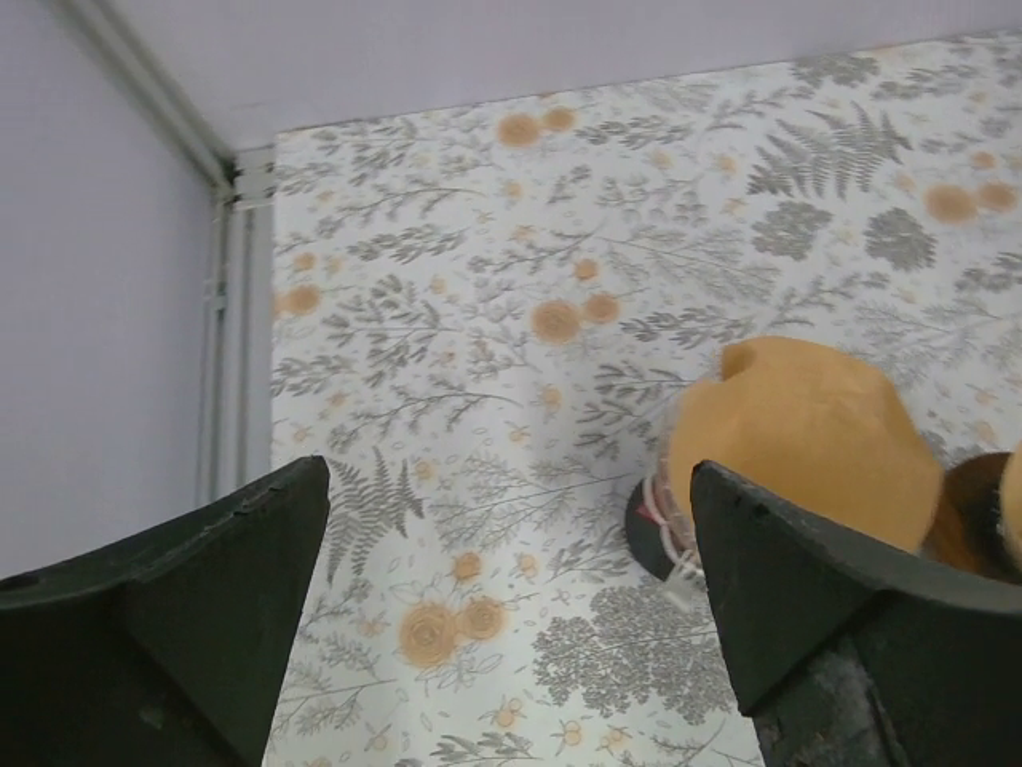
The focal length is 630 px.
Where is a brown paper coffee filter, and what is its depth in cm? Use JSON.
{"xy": [800, 416], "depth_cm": 23.7}
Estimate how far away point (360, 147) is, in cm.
59.8
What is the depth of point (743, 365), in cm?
26.1
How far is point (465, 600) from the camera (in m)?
0.46
